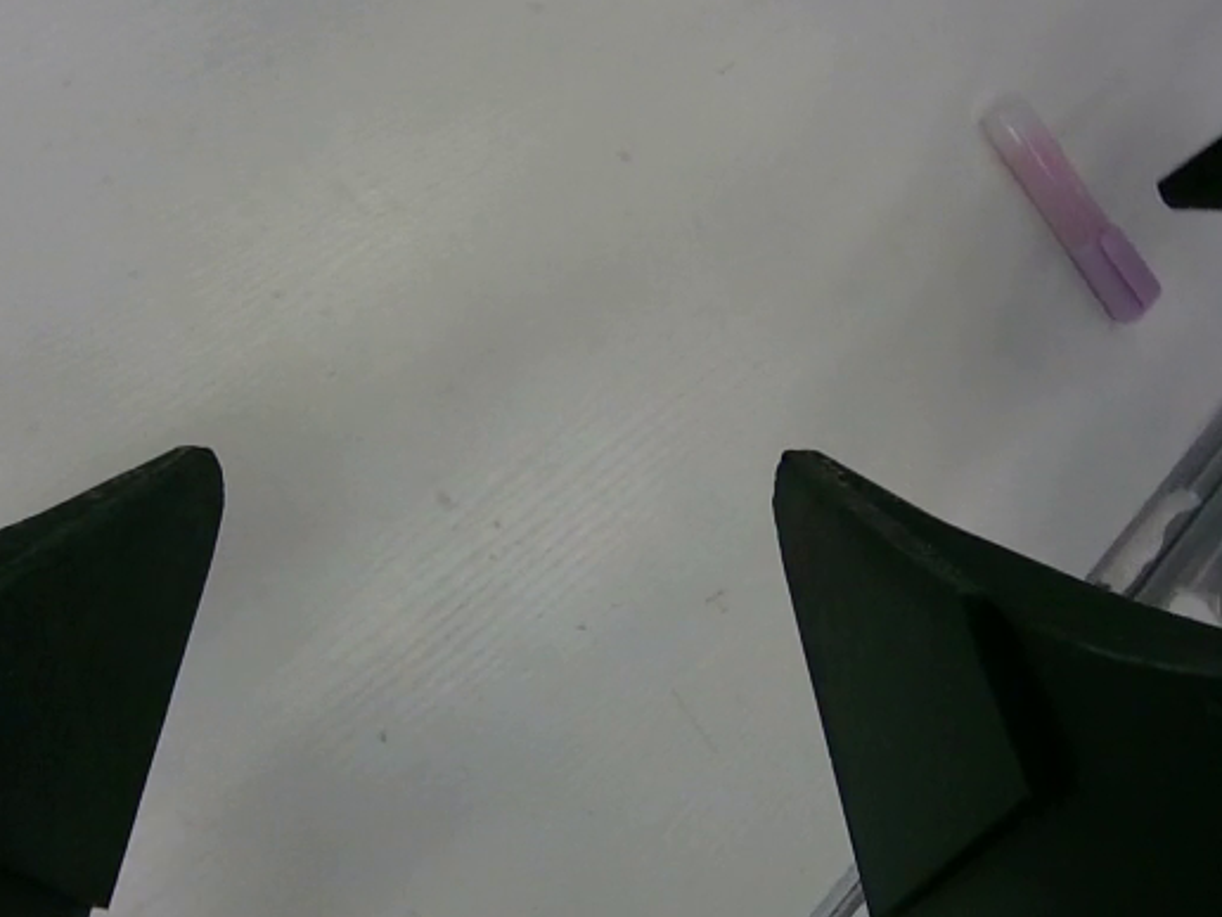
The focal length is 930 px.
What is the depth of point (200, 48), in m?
0.30
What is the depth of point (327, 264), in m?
0.31
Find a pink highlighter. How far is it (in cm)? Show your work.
Location: (1102, 249)
Opposite edges: (1000, 102), (1143, 312)
Apparent size = √((1143 - 1000)² + (312 - 102)²) = 254 px
Physical size ≈ 11.5 cm
Distance from the camera = focal length × physical size / apparent size = 930 × 11.5 / 254 = 42.1 cm
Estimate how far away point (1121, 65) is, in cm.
44.7
